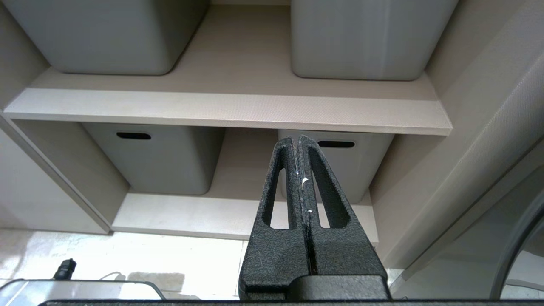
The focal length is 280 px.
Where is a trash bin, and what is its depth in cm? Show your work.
Pixel: (363, 39)
Opposite edges: (291, 40), (437, 40)
Size in pixels = 437 − 291 = 146 px
Real size ≈ 22.2 cm
Depth = focal length × real size ÷ size in pixels = 280 × 22.2 ÷ 146 = 42.6 cm
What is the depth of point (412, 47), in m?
0.42
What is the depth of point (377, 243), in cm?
73.0
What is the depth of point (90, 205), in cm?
64.7
